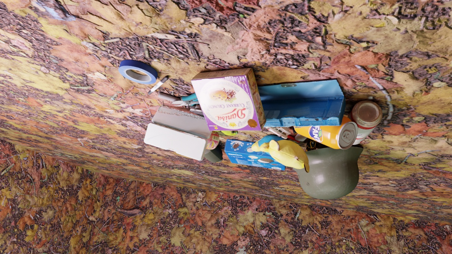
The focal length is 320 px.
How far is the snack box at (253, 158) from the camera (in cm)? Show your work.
Endpoints: (228, 157), (284, 166)
True size ~ 23.0 cm
Size in the image = sqrt((284 - 228)**2 + (166 - 157)**2) = 57 px
Depth = focal length * true size / size in the image = 320 * 23.0 / 57 = 129.1 cm
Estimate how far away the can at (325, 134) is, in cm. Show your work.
Endpoints: (298, 133), (354, 122)
True size ~ 14.0 cm
Size in the image = sqrt((354 - 298)**2 + (133 - 122)**2) = 57 px
Depth = focal length * true size / size in the image = 320 * 14.0 / 57 = 78.6 cm
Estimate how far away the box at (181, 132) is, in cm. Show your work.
Endpoints: (147, 124), (206, 144)
True size ~ 18.7 cm
Size in the image = sqrt((206 - 147)**2 + (144 - 124)**2) = 62 px
Depth = focal length * true size / size in the image = 320 * 18.7 / 62 = 96.5 cm
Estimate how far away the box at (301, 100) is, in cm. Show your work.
Endpoints: (263, 107), (345, 101)
True size ~ 19.5 cm
Size in the image = sqrt((345 - 263)**2 + (107 - 101)**2) = 82 px
Depth = focal length * true size / size in the image = 320 * 19.5 / 82 = 76.1 cm
